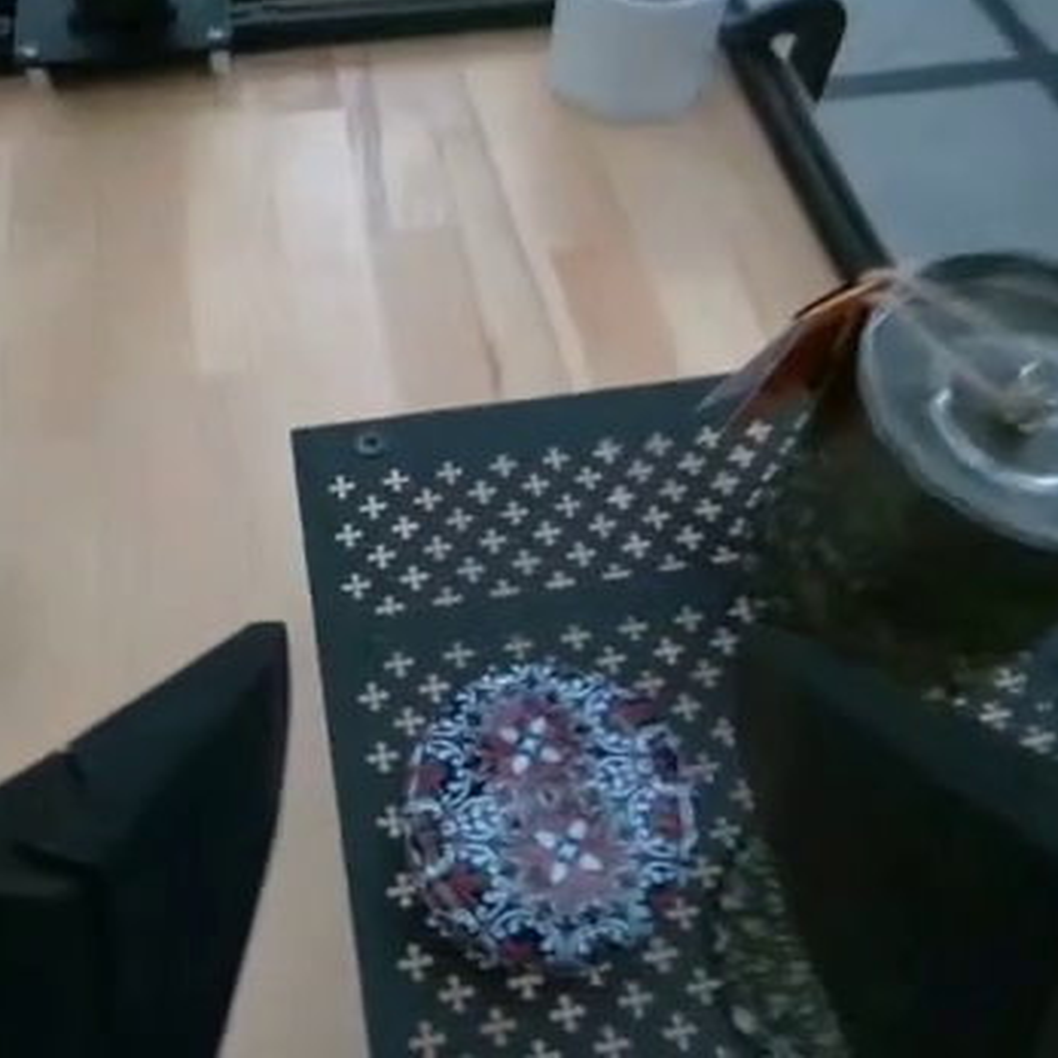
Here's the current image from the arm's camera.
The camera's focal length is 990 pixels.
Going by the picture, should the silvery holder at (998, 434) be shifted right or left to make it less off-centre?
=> Left
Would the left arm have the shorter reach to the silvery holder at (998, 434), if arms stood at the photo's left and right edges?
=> No
